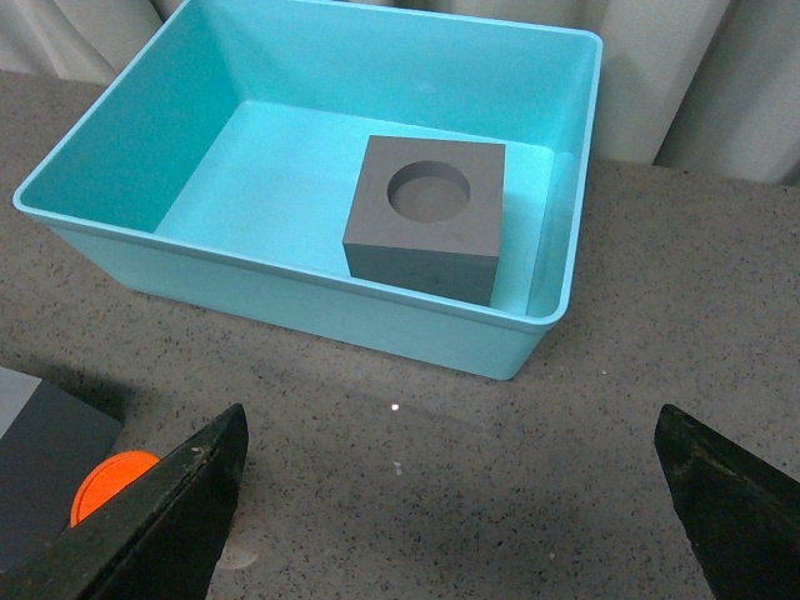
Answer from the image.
**Say the move that gets the fingers lined up with the orange cylinder at 106,480. Give it in centimetres.**
left by 14.4, down by 11.5

**How far do I shift left or right to line up with the box at 314,301, in centimetres?**
left by 5.9

**What advance is still needed to bring the fingertips level with the box at 314,301, in centimetres? Just the number.**
17.6

**How far does the TCP still need to travel forward to reach the level of the orange cylinder at 106,480, in centimetres? Just the number.**
8.1

